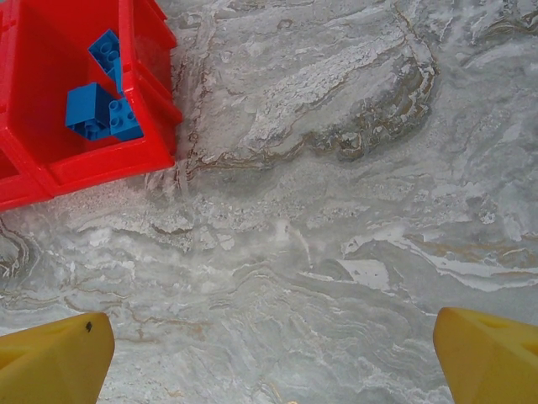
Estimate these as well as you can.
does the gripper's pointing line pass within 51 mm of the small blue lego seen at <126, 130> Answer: No.
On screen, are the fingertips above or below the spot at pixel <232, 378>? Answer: Above.
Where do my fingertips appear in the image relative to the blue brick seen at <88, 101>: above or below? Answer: Below.
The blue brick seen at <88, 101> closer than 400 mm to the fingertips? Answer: Yes.
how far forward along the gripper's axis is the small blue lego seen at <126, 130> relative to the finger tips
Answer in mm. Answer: 201
